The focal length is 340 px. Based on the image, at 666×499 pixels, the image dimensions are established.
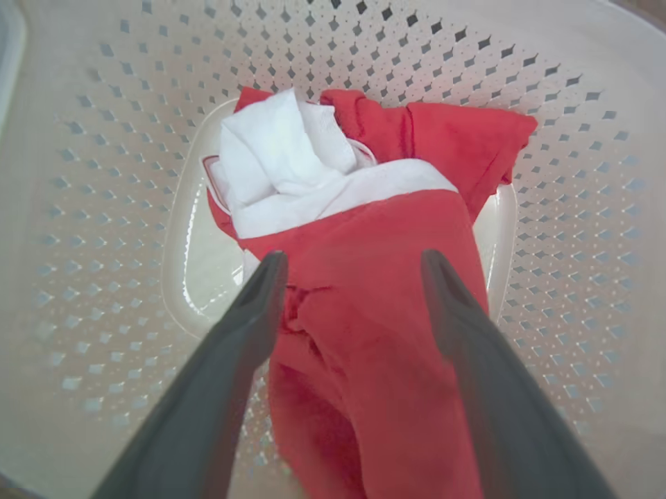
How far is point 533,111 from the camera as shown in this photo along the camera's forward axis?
0.638 ft

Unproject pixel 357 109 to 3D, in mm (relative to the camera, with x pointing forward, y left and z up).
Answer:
(227, -16, 94)

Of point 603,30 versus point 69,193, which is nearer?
point 603,30

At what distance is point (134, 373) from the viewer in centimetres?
18.5

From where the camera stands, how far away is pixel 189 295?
0.856 feet

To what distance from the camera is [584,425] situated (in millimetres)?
162

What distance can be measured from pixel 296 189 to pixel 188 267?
11.5 centimetres

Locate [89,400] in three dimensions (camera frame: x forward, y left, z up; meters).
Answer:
(0.162, 0.110, -0.068)

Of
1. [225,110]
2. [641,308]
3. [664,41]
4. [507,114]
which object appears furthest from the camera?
[225,110]

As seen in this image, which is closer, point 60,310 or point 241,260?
point 60,310

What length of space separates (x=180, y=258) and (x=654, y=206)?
11.58 inches

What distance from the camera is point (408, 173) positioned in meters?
0.19

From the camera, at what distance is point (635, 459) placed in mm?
134

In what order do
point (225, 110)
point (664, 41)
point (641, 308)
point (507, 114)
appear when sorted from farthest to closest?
1. point (225, 110)
2. point (507, 114)
3. point (641, 308)
4. point (664, 41)

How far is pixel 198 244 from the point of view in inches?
10.37

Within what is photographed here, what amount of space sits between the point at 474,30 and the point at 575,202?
0.411 feet

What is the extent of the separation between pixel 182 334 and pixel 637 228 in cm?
27.7

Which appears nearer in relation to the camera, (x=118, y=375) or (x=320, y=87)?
(x=118, y=375)

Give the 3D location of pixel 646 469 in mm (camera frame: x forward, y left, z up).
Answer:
(129, -131, -93)

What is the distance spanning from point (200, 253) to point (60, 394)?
127 millimetres

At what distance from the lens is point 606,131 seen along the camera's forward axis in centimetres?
17.1

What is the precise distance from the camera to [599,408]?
0.522ft
